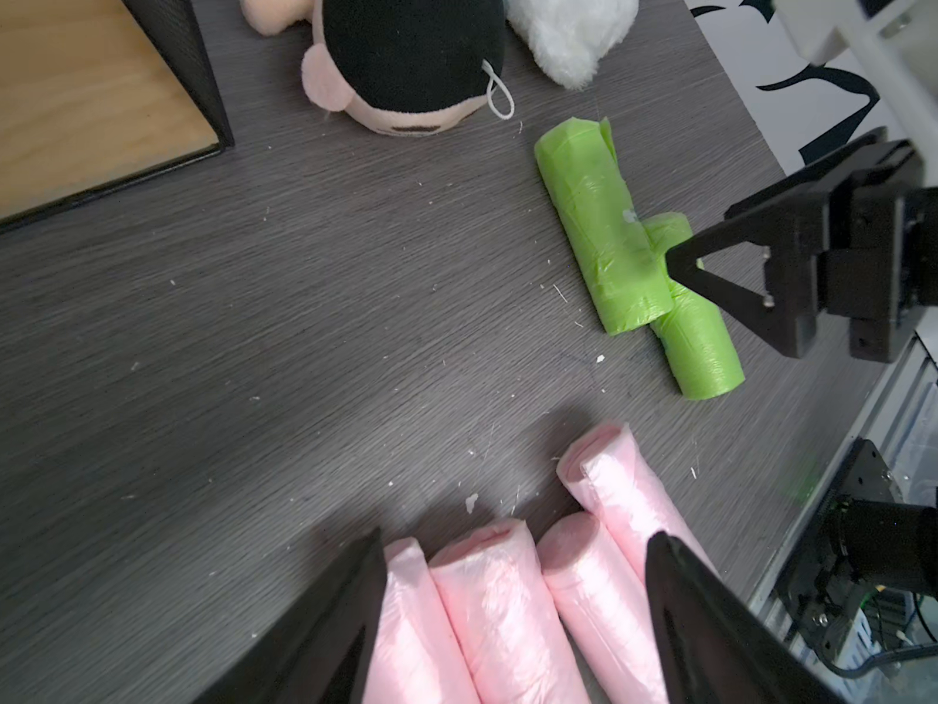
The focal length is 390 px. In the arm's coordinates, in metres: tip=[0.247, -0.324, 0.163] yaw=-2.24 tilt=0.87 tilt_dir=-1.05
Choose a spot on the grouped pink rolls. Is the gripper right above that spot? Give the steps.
Grouped pink rolls: pixel (501, 609)
Where the gripper would land: (404, 515)
Error right in the picture ≈ 0.043 m
Error up in the picture ≈ -0.038 m
Picture right, in the arm's axes = (cos(yaw), sin(yaw)) = (cos(-2.24), sin(-2.24)) = (-0.620, -0.784)
Picture up, in the arm's axes = (-sin(yaw), cos(yaw)) = (0.784, -0.620)
Move = error right × picture right + error up × picture up = 0.043 × (-0.620, -0.784) + (-0.038) × (0.784, -0.620) = (-0.056, -0.010) m
Target = tip + move = (0.247, -0.324) + (-0.056, -0.010) = (0.191, -0.334) m
Length of the move = √((-0.056)² + (-0.010)²) = 0.057 m
Lined up (within 0.02 m)? 0.057 ≥ 0.02, so no
